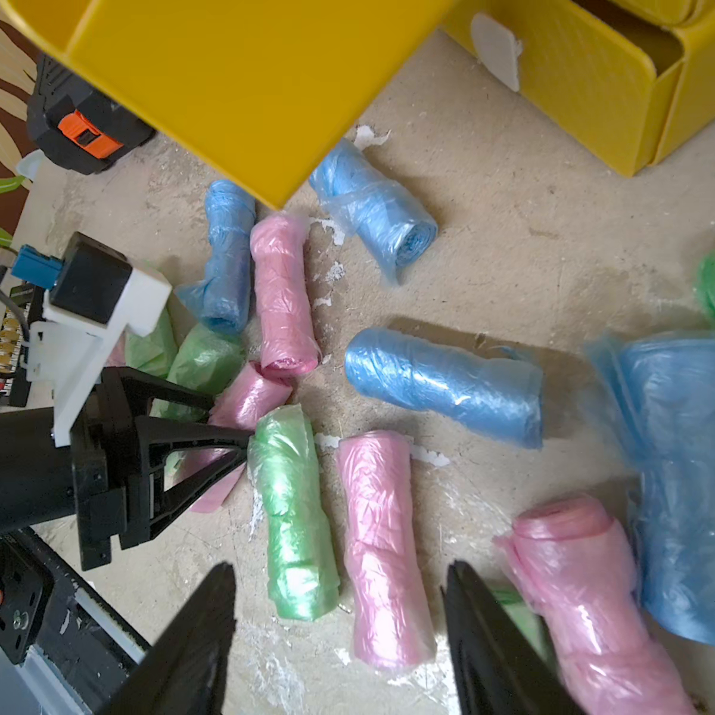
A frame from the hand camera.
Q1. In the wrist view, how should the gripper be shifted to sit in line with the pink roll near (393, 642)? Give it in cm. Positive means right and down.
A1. (+2.5, +10.5)

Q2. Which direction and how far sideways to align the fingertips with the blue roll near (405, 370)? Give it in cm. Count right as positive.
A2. +3.3

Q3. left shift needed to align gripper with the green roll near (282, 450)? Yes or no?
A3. Yes.

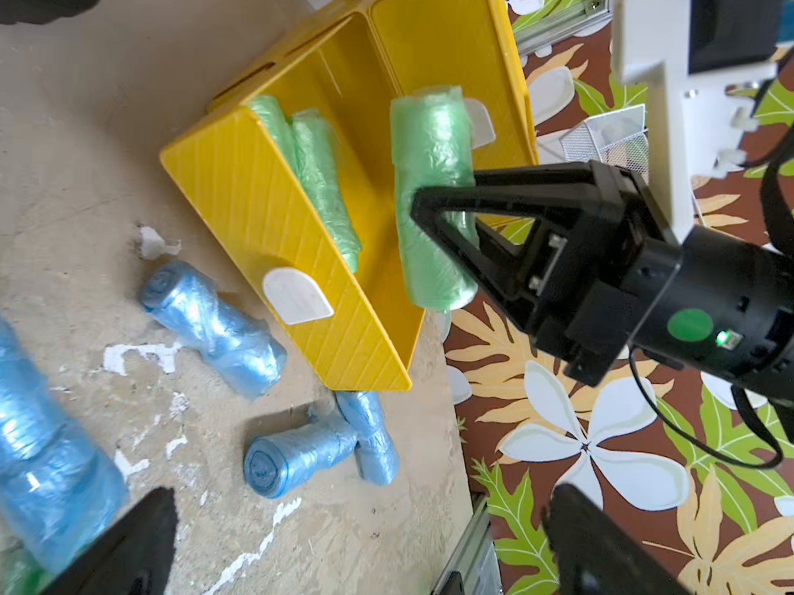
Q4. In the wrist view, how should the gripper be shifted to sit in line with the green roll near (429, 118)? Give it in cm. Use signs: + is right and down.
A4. (+2.8, -6.0)

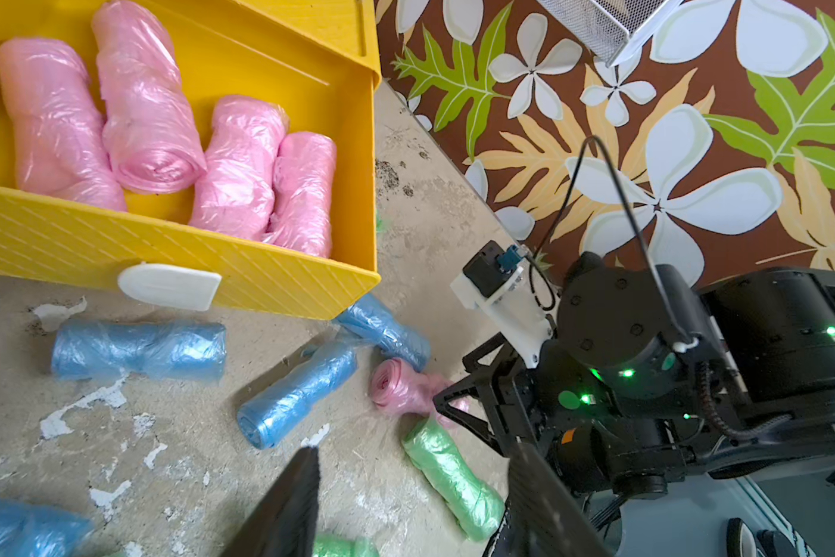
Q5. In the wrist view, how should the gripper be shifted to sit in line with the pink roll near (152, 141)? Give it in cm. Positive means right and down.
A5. (-12.7, -4.2)

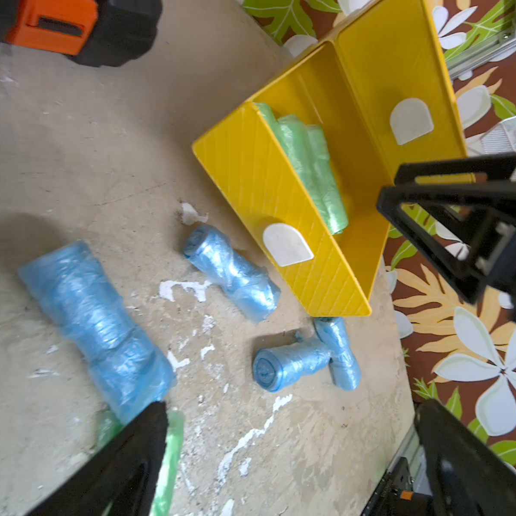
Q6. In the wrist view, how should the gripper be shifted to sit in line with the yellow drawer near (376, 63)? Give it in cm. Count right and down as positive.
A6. (+7.2, -11.4)

